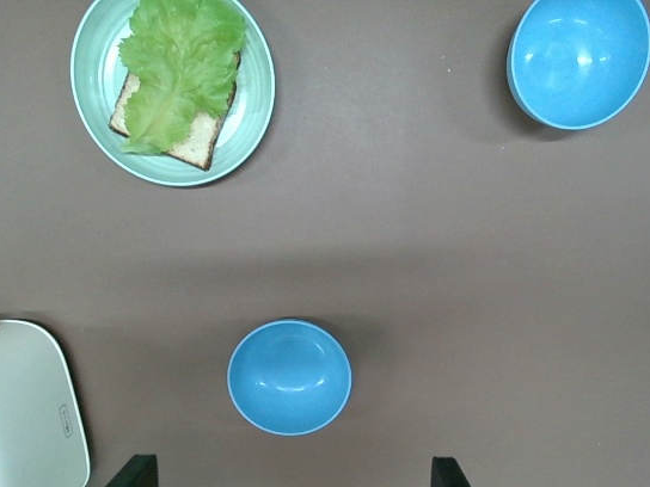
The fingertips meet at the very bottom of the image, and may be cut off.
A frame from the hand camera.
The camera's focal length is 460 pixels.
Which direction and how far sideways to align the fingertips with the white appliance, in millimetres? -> 289 left
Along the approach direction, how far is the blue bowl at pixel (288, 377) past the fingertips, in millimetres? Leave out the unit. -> 383
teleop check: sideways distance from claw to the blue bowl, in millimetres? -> 35 left
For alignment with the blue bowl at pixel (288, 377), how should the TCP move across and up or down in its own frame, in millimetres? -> 35 left; 74 down
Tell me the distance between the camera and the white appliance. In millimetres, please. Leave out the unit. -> 429
